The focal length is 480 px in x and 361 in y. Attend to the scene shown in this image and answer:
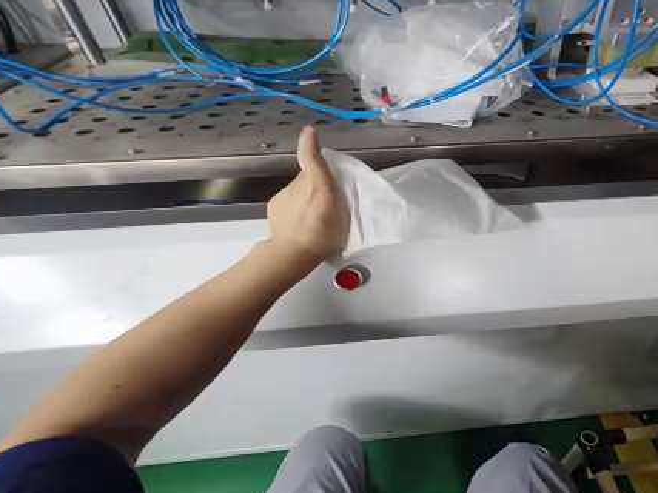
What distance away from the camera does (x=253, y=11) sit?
1.081 metres

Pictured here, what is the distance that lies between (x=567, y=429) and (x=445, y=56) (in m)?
1.262

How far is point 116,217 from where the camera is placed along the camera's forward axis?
839 millimetres

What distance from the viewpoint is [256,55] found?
35.68 inches

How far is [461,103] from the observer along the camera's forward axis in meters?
0.620

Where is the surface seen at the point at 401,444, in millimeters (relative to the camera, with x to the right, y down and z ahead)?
(192, 648, 1249)

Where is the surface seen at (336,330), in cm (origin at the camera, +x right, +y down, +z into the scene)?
(1.2, 11.1, 51.1)

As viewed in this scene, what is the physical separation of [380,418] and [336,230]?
2.696ft

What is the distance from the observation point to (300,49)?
0.932 m

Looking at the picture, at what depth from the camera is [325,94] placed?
74.9 cm

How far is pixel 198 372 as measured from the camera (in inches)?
15.66

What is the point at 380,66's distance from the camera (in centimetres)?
68.1

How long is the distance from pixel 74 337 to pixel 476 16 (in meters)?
0.650

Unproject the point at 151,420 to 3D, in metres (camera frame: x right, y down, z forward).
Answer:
(-0.114, 0.155, 0.379)

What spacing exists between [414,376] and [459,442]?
1.630 ft

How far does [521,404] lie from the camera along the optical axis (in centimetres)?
103.1

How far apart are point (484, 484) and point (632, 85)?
80.1cm
